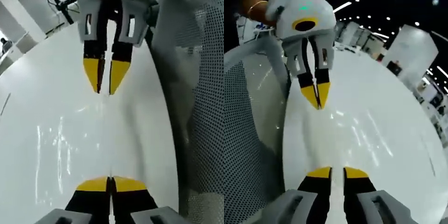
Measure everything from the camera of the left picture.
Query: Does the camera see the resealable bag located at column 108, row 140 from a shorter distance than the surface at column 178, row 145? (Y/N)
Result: N
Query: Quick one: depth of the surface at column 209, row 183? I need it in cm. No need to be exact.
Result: Close to 10 centimeters.
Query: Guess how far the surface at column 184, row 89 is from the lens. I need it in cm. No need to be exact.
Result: Roughly 17 centimeters.
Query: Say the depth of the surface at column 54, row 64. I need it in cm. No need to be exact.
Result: The depth is 40 centimeters.
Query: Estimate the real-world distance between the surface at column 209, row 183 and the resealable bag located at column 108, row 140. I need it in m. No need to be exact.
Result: That's roughly 0.15 meters.
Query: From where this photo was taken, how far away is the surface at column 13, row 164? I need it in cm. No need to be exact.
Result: Roughly 25 centimeters.
